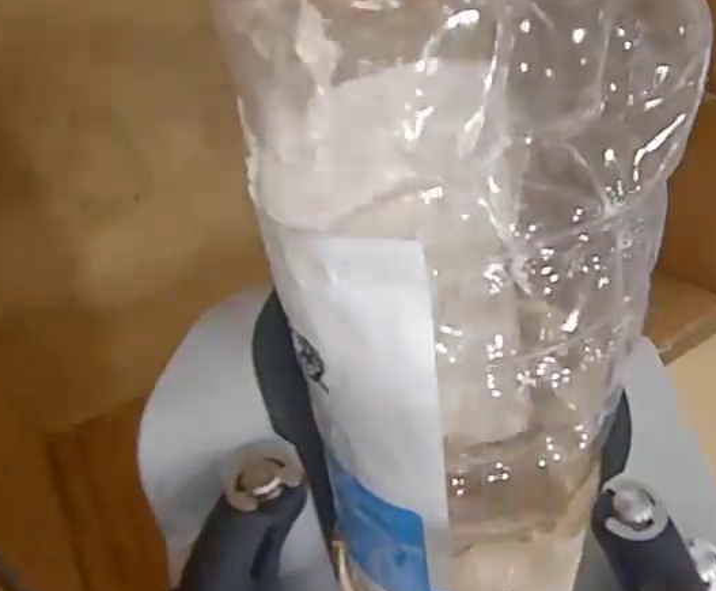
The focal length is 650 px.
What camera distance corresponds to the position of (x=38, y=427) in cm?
30.7

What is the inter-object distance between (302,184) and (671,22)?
0.05 m

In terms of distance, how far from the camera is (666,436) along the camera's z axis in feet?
0.32

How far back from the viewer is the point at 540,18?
0.07m

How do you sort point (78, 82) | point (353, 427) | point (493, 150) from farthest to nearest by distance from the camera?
1. point (78, 82)
2. point (353, 427)
3. point (493, 150)

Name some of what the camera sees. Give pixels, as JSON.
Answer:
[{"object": "clear plastic water bottle", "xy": [455, 105]}]

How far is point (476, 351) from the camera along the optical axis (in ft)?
0.28

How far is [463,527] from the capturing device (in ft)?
0.33

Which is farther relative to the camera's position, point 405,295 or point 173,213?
point 173,213

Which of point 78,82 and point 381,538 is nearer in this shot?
point 381,538

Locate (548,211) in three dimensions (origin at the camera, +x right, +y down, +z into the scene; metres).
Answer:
(0.023, -0.010, 0.076)

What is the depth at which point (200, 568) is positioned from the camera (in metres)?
0.08

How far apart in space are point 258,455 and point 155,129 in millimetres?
236

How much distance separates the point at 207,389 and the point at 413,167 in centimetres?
5.2

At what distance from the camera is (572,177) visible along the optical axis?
75 mm

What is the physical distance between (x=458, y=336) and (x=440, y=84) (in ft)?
0.10

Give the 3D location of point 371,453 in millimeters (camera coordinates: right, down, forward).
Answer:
(2, 23, 96)

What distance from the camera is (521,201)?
0.247ft
